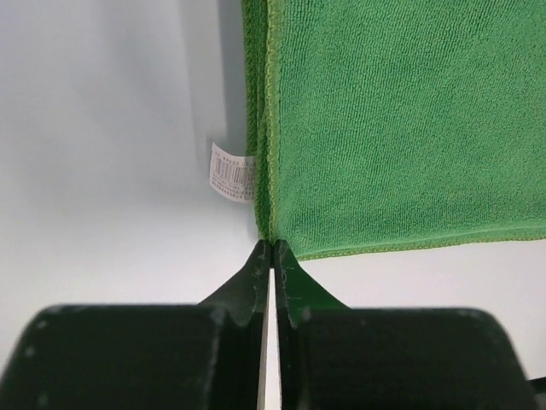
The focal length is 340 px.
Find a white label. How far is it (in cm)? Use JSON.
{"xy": [233, 170], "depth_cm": 15.5}
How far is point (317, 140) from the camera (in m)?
0.152
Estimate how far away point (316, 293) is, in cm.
8.7
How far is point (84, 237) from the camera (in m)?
0.159
